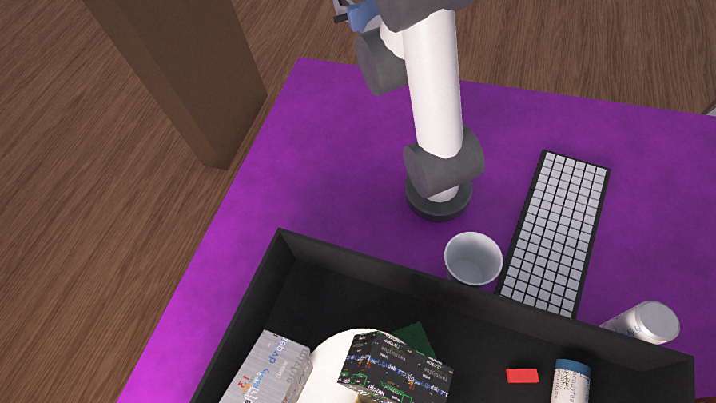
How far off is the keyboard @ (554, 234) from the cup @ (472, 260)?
~6.2 in
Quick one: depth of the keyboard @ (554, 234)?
~28.4 in
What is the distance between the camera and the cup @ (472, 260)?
~28.2 in
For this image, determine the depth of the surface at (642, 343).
~20.7 in
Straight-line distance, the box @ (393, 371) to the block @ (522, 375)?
~10.1 in
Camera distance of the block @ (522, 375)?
~24.0 in
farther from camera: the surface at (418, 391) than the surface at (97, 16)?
nope
